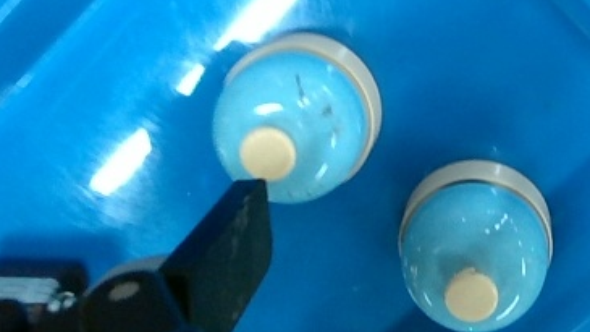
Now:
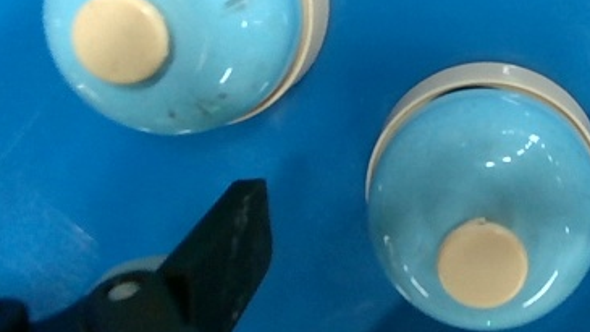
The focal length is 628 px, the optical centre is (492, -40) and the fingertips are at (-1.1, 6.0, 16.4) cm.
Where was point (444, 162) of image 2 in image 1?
[451, 230]
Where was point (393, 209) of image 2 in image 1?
[418, 256]
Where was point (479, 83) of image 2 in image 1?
[476, 178]
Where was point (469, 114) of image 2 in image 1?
[468, 199]
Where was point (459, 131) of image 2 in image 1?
[461, 211]
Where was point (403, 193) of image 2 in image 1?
[425, 246]
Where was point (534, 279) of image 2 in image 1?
[502, 305]
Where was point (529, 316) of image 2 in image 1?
[499, 325]
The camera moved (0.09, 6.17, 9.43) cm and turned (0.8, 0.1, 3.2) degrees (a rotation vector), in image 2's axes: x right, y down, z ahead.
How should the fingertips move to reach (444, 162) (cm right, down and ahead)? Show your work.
Match in image 1: (451, 230)
Lens distortion: small
Without the rotation = (451, 230) rotated by (-0.8, -0.1, -3.2) degrees = (465, 242)
Shift in y = 242 − 162 = 80 px
Pixels from centre = 242 − (-40) = 282 px
Depth = (focal length × move down − pixels from centre × move ahead) ÷ shift = (628 × 6.17 − 282 × 9.43) ÷ 80 = (3874.76 − 2659.26) ÷ 80 = 1215.5 ÷ 80 = 15.2 cm
Right of the camera = (x − centre x) × depth ÷ focal length = (444 − 492) × 15.2 ÷ 628 = -1.2 cm
Down from the camera = (y − centre y) × depth ÷ focal length = (162 − (-40)) × 15.2 ÷ 628 = 4.9 cm
From the fingertips = (right, down, depth) − fingertips = (-1.2, 4.9, 15.2) − (-1.1, 6.0, 16.4) = (-0.1, -1.1, -1.2) cm
Between the fingers? maybe
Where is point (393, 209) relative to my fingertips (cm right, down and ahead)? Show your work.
Match in image 1: (418, 256)
Lens distortion: small
Without the rotation = (418, 256) rotated by (-0.8, -0.1, -3.2) degrees = (433, 271)
Shift in y = 271 − 209 = 62 px
Pixels from centre = 271 − (-40) = 311 px
Depth = (focal length × move down − pixels from centre × move ahead) ÷ shift = (628 × 6.17 − 311 × 9.43) ÷ 62 = (3874.76 − 2932.73) ÷ 62 = 942.03 ÷ 62 = 15.2 cm
Right of the camera = (x − centre x) × depth ÷ focal length = (393 − 492) × 15.2 ÷ 628 = -2.4 cm
Down from the camera = (y − centre y) × depth ÷ focal length = (209 − (-40)) × 15.2 ÷ 628 = 6.0 cm
From the fingertips = (right, down, depth) − fingertips = (-2.4, 6.0, 15.2) − (-1.1, 6.0, 16.4) = (-1.3, 0.0, -1.2) cm
Between the fingers? yes
